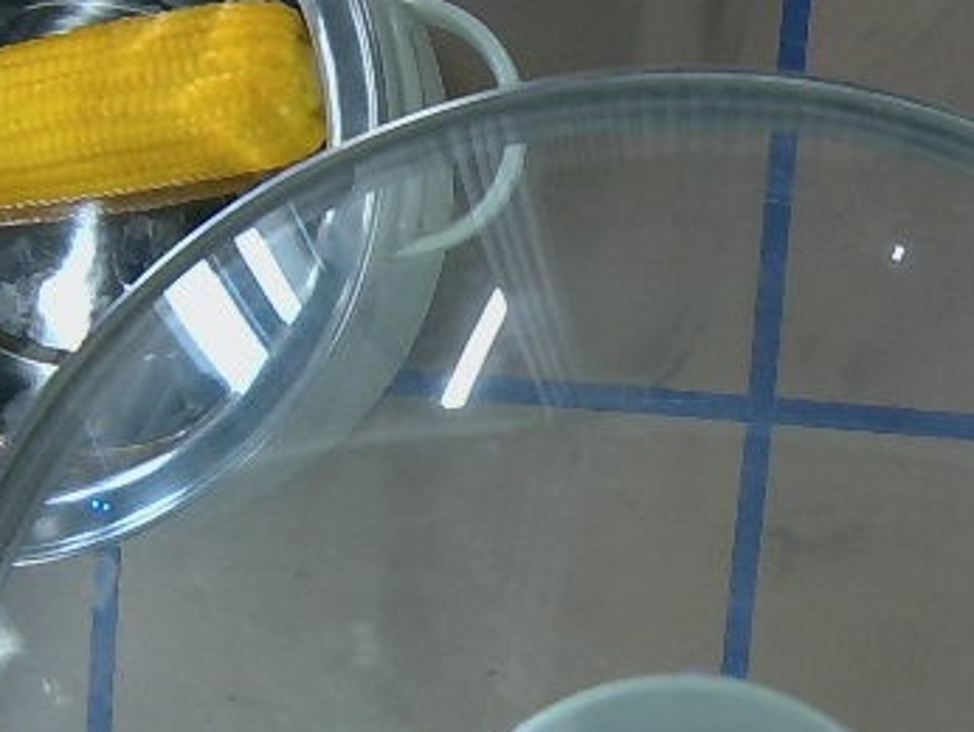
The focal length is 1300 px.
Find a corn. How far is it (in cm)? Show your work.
Location: (192, 99)
Edge pixels: (19, 43), (48, 209)
Size in pixels = √((48 - 19)² + (209 - 43)²) = 169 px
Physical size ≈ 5.1 cm
Depth = focal length × physical size / size in pixels = 1300 × 5.1 / 169 = 39.2 cm
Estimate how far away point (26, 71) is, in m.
0.390
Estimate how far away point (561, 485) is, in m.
0.430
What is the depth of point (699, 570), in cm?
47.8
